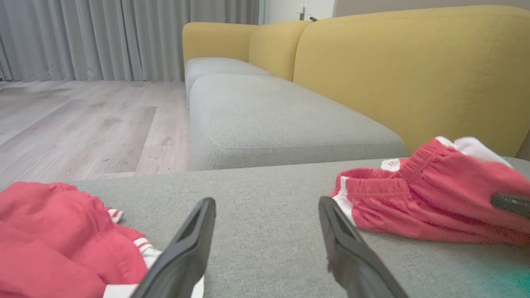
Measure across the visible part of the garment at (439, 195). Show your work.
Actual size ≈ 10.1 cm
Edges: (437, 240), (442, 137)
Apparent size = √((442 − 437)² + (240 − 137)²) = 103 px
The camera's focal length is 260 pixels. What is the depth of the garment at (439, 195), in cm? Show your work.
Depth = focal length × actual size ÷ apparent size = 260 × 10.1 ÷ 103 = 25.5 cm
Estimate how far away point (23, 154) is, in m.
1.206
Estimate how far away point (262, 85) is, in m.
1.114
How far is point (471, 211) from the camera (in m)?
0.229
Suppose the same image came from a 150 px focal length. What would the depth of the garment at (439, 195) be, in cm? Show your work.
Depth = focal length × actual size ÷ apparent size = 150 × 10.1 ÷ 103 = 14.7 cm
